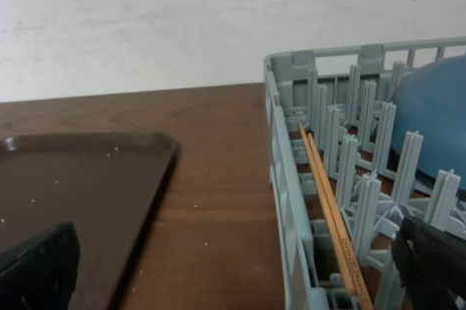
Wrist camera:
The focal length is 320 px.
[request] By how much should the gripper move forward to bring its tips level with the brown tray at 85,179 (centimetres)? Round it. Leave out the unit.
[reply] 27
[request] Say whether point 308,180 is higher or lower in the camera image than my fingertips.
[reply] higher
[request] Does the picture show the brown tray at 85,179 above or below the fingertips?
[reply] above
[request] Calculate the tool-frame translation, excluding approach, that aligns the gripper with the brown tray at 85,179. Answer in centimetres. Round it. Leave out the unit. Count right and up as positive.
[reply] (-18, -15)
